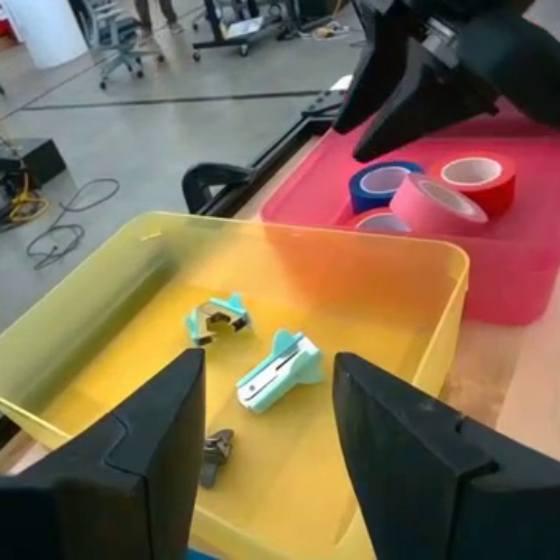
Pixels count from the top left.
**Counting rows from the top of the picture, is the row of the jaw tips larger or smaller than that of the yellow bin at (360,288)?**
Larger

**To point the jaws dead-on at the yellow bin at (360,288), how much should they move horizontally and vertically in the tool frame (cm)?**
Right: 7.6 cm, down: 5.6 cm

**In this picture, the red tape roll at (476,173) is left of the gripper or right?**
Right

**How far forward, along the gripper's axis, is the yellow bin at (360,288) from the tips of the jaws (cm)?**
20.5 cm

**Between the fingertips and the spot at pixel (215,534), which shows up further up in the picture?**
The fingertips

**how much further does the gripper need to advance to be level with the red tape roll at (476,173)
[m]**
0.308 m

